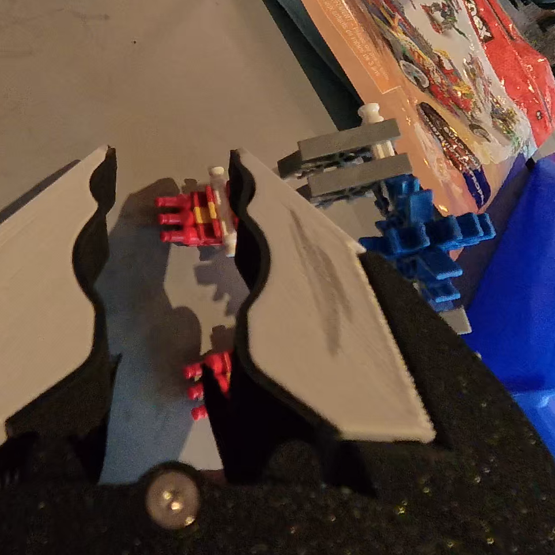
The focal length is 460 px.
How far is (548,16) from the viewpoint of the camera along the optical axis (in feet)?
10.518

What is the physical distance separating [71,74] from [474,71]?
12.60 inches

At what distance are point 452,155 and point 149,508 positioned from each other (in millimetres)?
271

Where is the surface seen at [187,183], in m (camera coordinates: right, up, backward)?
(-0.037, 0.037, -0.176)

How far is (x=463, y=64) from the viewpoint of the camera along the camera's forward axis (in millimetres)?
360

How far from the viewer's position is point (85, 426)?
0.246ft

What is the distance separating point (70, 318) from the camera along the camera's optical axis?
7.4 centimetres

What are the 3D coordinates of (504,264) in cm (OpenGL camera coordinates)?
(12.3, 1.2, -30.3)

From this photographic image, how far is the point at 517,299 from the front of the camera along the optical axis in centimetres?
26.3

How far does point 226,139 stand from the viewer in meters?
0.196

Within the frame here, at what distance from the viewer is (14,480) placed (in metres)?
0.065

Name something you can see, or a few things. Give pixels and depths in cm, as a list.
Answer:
- plastic bag (401, 21): 32.3 cm

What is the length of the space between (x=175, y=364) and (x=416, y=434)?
0.101 m

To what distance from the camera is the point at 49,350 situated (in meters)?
0.069
